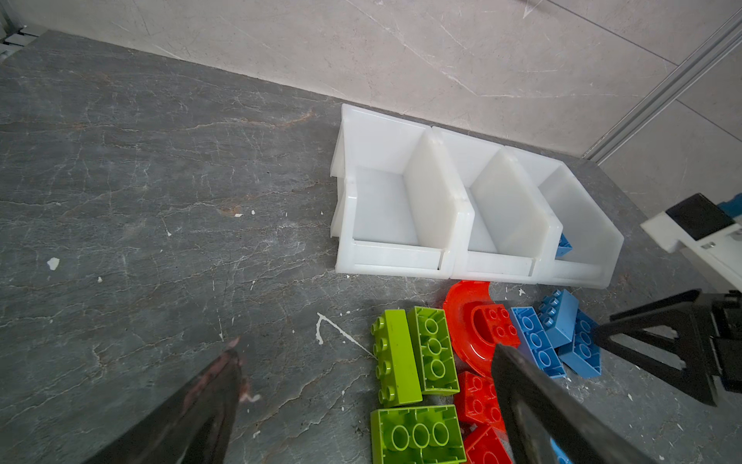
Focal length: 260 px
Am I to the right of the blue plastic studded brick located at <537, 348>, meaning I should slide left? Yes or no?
No.
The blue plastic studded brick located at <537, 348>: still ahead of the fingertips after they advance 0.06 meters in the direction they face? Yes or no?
Yes.
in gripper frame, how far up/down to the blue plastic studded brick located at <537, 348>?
0.140 meters down.
